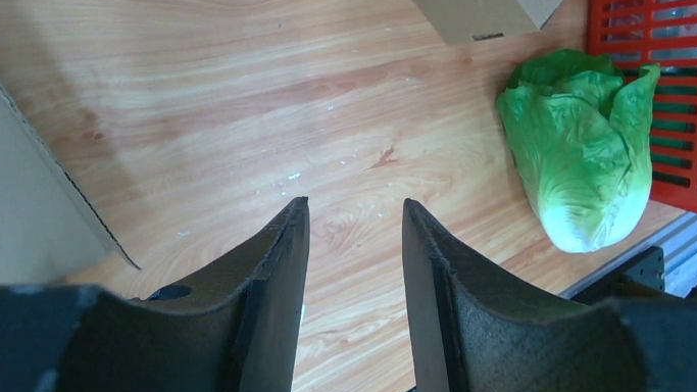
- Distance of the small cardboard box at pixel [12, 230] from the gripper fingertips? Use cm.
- Approx. 19.6 centimetres.
